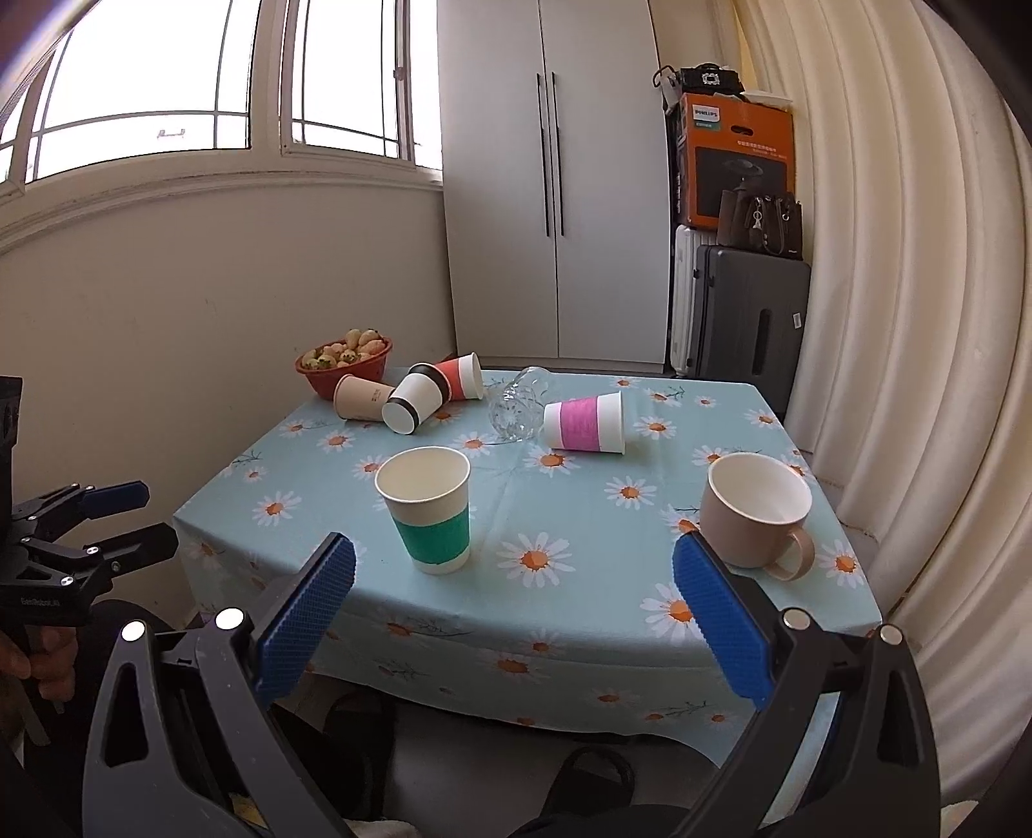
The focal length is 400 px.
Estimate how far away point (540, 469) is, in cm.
45.3
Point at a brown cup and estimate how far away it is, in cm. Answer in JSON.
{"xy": [356, 397], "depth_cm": 55.2}
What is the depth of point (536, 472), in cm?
45.0
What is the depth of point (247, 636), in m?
0.061
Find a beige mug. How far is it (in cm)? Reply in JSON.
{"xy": [758, 505], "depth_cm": 31.9}
